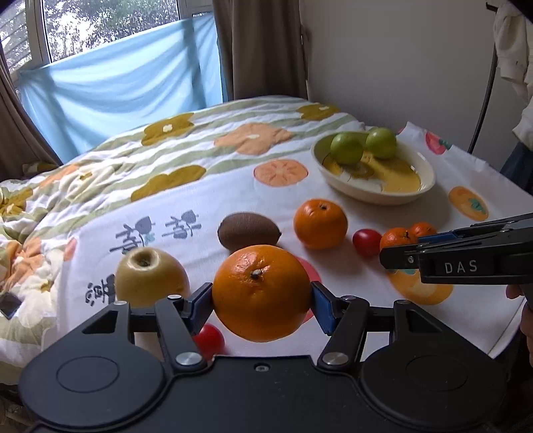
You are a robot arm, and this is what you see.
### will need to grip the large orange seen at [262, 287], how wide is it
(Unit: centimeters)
Roughly 5.4 centimeters

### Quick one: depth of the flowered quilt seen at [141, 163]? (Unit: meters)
Roughly 0.886 meters

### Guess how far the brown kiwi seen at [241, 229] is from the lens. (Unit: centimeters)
Roughly 25.9 centimeters

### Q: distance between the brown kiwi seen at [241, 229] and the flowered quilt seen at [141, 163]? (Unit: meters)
Roughly 0.824 meters

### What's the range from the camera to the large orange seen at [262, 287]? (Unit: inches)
Roughly 4.8 inches

